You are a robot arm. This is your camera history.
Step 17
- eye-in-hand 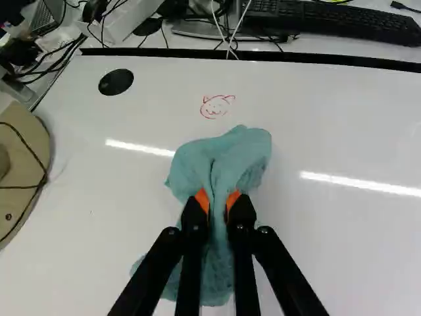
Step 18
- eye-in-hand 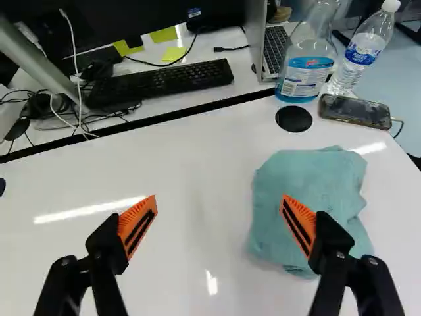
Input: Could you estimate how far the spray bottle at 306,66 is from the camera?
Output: approx. 0.337 metres
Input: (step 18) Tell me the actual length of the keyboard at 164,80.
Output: approx. 0.434 metres
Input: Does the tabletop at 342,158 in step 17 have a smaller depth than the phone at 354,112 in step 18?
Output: yes
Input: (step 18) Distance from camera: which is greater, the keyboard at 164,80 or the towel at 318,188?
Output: the keyboard
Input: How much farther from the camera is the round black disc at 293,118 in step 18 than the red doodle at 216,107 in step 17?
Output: 0.073 metres
